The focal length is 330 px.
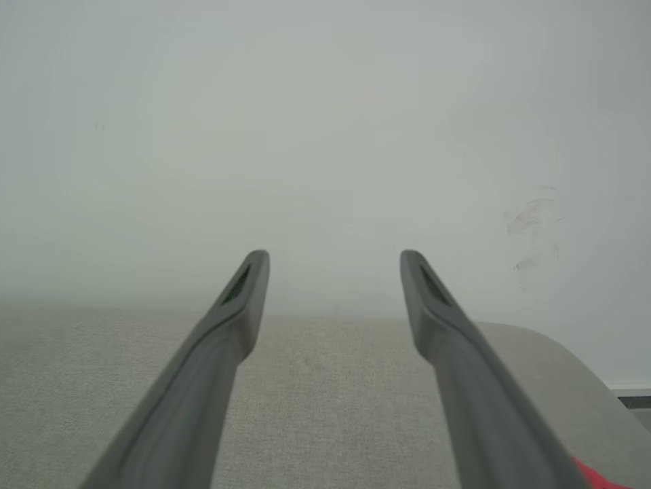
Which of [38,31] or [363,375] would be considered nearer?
[363,375]

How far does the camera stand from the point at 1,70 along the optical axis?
52.1 cm

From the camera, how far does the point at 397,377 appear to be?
0.363 meters

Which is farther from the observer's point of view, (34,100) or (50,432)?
(34,100)

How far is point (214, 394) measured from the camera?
0.220 ft

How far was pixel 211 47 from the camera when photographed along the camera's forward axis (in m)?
0.502

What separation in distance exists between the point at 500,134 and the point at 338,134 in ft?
0.869

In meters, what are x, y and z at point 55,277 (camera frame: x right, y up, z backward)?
(-0.542, -0.066, -0.657)

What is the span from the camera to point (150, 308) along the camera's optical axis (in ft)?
2.200

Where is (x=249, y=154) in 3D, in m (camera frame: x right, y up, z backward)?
(-0.127, 0.152, -0.557)

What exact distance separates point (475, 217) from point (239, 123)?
438 millimetres

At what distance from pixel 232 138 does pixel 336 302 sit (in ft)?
1.160

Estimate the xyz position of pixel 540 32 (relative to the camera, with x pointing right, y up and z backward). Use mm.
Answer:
(324, 320, -479)

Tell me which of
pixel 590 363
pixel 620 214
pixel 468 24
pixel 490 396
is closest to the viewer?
pixel 490 396

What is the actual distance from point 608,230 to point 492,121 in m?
0.308

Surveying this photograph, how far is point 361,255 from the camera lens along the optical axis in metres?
0.618

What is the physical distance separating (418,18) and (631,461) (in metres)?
0.585

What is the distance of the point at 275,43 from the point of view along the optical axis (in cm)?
49.8

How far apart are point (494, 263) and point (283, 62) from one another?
508 millimetres

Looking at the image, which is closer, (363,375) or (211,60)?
(363,375)

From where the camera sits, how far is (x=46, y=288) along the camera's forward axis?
66.8cm

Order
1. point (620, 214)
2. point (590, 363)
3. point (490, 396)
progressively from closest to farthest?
point (490, 396)
point (620, 214)
point (590, 363)

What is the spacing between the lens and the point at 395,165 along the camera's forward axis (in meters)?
0.557
